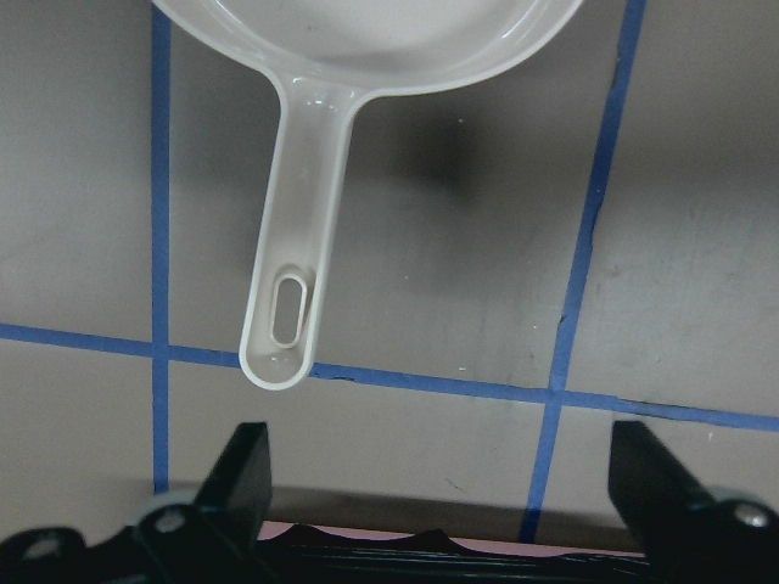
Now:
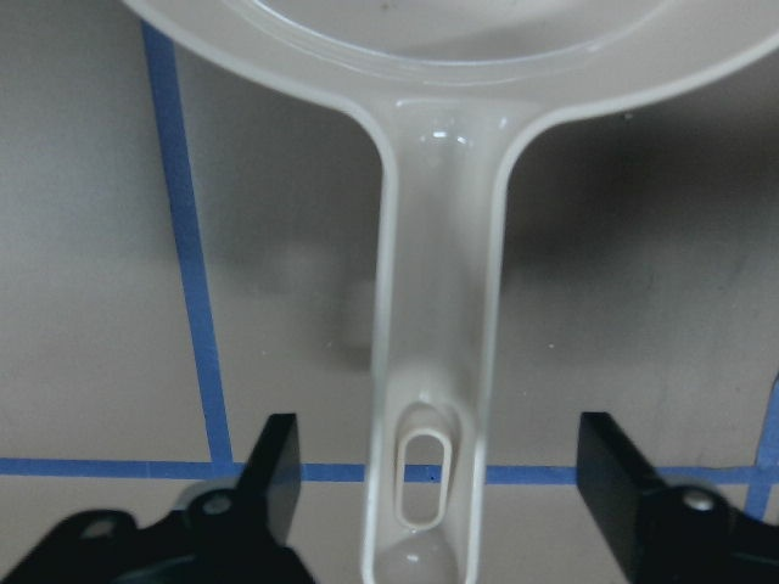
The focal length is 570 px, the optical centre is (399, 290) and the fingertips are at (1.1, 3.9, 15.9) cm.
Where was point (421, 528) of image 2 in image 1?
[284, 347]
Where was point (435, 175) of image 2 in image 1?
[312, 125]
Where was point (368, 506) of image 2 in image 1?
[245, 320]
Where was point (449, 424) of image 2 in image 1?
[308, 277]
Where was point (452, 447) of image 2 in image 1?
[308, 291]
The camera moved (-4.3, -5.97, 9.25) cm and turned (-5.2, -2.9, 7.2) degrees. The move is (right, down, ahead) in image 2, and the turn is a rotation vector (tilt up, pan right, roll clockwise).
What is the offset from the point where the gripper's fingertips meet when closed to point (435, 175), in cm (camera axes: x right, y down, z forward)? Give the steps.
Same point in image 1: (312, 125)
Lens distortion: small
With the camera's turn undone = (312, 125) rotated by (5.2, 2.9, -7.2) degrees = (315, 80)
Disparity in x = 315 − 435 = -120 px
Pixels from centre = 315 − 399 = -84 px
Depth = (focal length × move right − pixels from centre × move ahead) / disparity = (570 × (-4.3) − (-84) × 9.25) / (-120) = (-2451 − (-777)) / (-120) = -1674 / (-120) = 13.9 cm
Right of the camera = (x − centre x) × depth / focal length = (435 − 399) × 13.9 / 570 = 0.9 cm
Down from the camera = (y − centre y) × depth / focal length = (175 − 290) × 13.9 / 570 = -2.8 cm
Offset = (right, down, depth) − fingertips = (0.9, -2.8, 13.9) − (1.1, 3.9, 15.9) = (-0.2, -6.7, -2.0) cm
Between the fingers? no
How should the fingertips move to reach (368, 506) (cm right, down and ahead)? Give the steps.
Same point in image 1: (245, 320)
Lens distortion: small
With the camera's turn undone = (245, 320) rotated by (5.2, 2.9, -7.2) degrees = (277, 285)
Disparity in y = 285 − 506 = -221 px
Pixels from centre = 285 − 290 = -5 px
Depth = (focal length × move down − pixels from centre × move ahead) / disparity = (570 × (-5.97) − (-5) × 9.25) / (-221) = (-3402.9 − (-46.25)) / (-221) = -3356.65 / (-221) = 15.2 cm
Right of the camera = (x − centre x) × depth / focal length = (368 − 399) × 15.2 / 570 = -0.8 cm
Down from the camera = (y − centre y) × depth / focal length = (506 − 290) × 15.2 / 570 = 5.8 cm
Offset = (right, down, depth) − fingertips = (-0.8, 5.8, 15.2) − (1.1, 3.9, 15.9) = (-1.9, 1.9, -0.7) cm
Between the fingers? maybe
